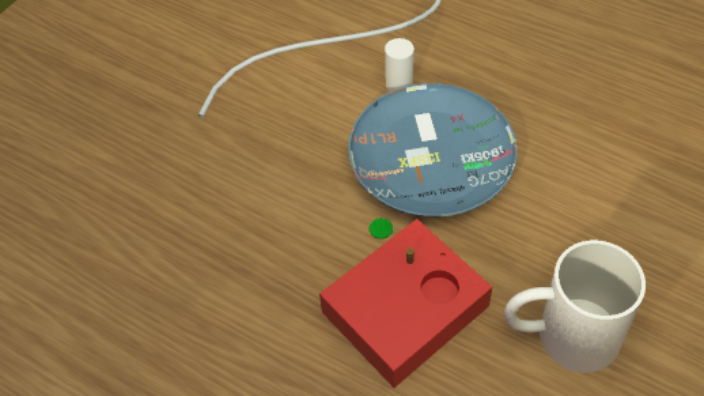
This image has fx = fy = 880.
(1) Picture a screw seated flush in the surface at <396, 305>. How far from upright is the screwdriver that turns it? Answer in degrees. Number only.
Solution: 0
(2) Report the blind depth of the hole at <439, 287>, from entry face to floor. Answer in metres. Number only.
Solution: 0.013
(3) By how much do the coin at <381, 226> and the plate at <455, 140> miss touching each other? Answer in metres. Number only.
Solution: 0.013
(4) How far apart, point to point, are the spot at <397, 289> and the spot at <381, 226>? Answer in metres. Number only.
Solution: 0.093
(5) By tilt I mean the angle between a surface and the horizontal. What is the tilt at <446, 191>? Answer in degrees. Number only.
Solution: 0
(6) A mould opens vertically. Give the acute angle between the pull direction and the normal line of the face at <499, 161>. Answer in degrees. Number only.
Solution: 24
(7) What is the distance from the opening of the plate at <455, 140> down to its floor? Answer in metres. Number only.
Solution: 0.016
